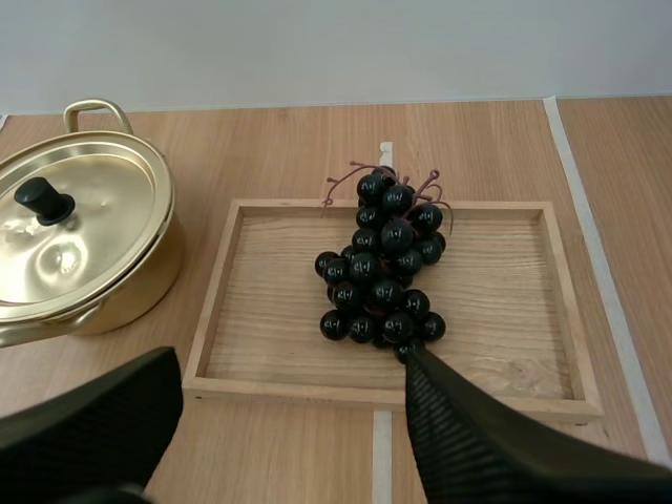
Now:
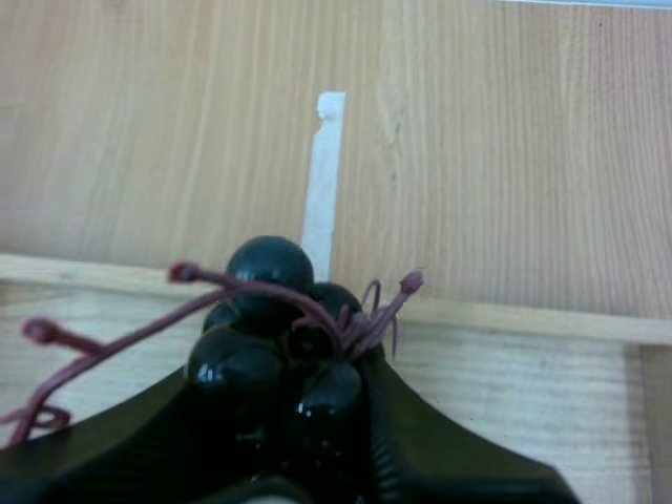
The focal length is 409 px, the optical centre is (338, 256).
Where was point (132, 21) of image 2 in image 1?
[292, 122]
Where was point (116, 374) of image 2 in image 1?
[301, 245]
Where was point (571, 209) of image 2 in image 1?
[502, 177]
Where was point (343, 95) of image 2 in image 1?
[391, 142]
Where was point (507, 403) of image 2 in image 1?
[478, 245]
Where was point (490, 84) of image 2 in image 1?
[459, 133]
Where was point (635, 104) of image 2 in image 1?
[528, 136]
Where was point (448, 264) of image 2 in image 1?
[447, 201]
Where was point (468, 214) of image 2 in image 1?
[454, 182]
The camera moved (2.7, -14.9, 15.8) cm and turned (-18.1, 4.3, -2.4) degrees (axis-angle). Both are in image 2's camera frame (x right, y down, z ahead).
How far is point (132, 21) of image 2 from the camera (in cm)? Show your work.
Match in image 1: (292, 122)
Lens distortion: small
Corrected for the turn = (292, 122) rotated by (18.1, -4.3, 2.4) degrees = (259, -50)
Shift in x = 259 − 132 = 127 px
Pixels from centre = 259 − 338 = -79 px
Depth = (focal length × move right − pixels from centre × move ahead) ÷ shift = (409 × 2.7 − (-79) × 15.8) ÷ 127 = (1104.3 − (-1248.2)) ÷ 127 = 2352.5 ÷ 127 = 18.5 cm
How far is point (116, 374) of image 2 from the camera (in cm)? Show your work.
Match in image 1: (301, 245)
Lens distortion: small
Corrected for the turn = (301, 245) rotated by (18.1, -4.3, 2.4) degrees = (270, 107)
Shift in y = 107 − 374 = -267 px
Pixels from centre = 107 − 256 = -149 px
Depth = (focal length × move down − pixels from centre × move ahead) ÷ shift = (409 × (-14.9) − (-149) × 15.8) ÷ (-267) = (-6094.1 − (-2354.2)) ÷ (-267) = -3739.9 ÷ (-267) = 14.0 cm
